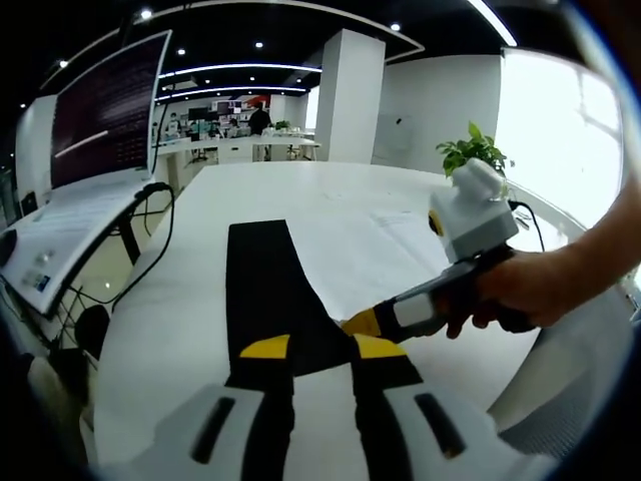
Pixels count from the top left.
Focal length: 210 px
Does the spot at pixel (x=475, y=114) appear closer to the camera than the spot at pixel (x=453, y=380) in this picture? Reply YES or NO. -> NO
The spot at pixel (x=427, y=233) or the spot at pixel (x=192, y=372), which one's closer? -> the spot at pixel (x=192, y=372)
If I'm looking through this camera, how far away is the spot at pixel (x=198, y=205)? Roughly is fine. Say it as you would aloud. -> forty-eight centimetres
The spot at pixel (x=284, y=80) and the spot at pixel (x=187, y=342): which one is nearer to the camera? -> the spot at pixel (x=187, y=342)
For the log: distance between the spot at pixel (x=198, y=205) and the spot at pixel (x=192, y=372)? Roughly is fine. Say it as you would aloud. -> forty-four centimetres
